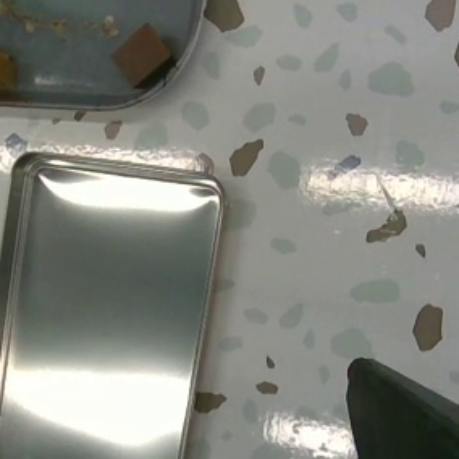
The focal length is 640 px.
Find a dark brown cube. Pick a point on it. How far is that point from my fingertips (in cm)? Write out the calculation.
Where the fingertips would meet: pixel (163, 374), depth ~ 14.9 cm
Dark brown cube: pixel (144, 57), depth ~ 29.5 cm
Ahead = object depth - fingertip depth = 29.5 - 14.9 = 14.6 cm
Right of the fingertips ~ -1.0 cm
Down from the fingertips ~ -13.0 cm
Distance = sqrt(ahead**2 + right**2 + down**2) = sqrt(14.6**2 + (-1.0)**2 + (-13.0)**2) = 19.6 cm
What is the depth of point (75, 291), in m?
0.337
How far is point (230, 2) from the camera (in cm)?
30.2
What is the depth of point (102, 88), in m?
0.323
